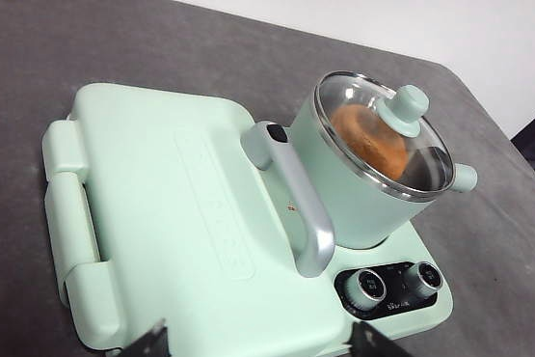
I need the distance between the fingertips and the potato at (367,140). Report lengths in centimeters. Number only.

32.7

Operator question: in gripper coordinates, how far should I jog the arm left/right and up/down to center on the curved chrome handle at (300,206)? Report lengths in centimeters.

right: 2.8 / down: 2.8

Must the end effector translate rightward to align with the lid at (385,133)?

yes

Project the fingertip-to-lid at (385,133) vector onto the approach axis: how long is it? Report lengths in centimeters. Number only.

31.0

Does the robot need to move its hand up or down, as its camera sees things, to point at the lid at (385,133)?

up

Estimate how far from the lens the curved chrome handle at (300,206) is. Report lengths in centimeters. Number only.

33.4

